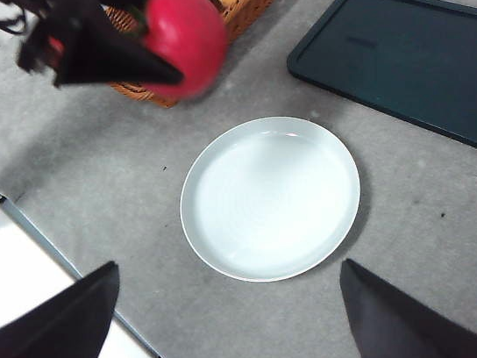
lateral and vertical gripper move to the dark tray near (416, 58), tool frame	20.5 cm right; 3.7 cm up
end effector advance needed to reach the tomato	17.8 cm
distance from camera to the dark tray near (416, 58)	43.5 cm
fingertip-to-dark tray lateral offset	20.5 cm right
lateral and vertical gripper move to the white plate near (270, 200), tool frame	4.2 cm right; 9.7 cm down
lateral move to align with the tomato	3.0 cm left
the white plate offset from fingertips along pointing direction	26.7 cm
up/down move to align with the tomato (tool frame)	6.6 cm up
